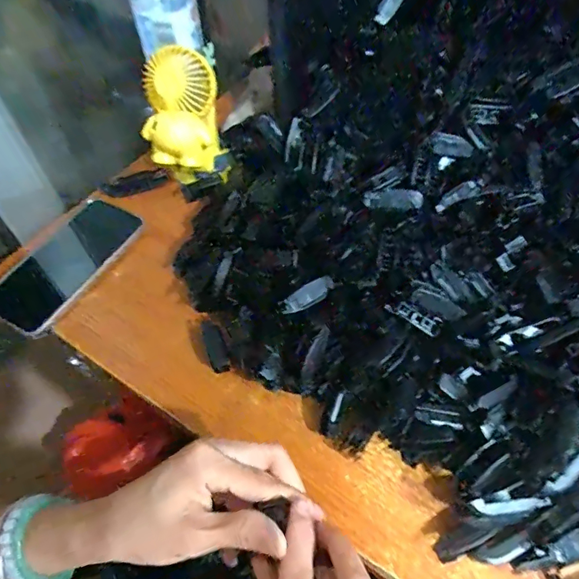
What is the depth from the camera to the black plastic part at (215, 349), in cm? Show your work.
Edges: (206, 318), (222, 373)
Physical span across the view ≈ 5.2 cm
Span in pixels = √((222 − 206)² + (373 − 318)²) = 57 px
Focal length ≈ 450 px
Depth = focal length × physical span / span in pixels = 450 × 5.2 / 57 = 41.1 cm
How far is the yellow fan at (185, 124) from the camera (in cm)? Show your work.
Edges: (168, 45), (190, 185)
Physical span across the view ≈ 14.7 cm
Span in pixels = √((190 − 168)² + (185 − 45)²) = 142 px
Depth = focal length × physical span / span in pixels = 450 × 14.7 / 142 = 46.6 cm
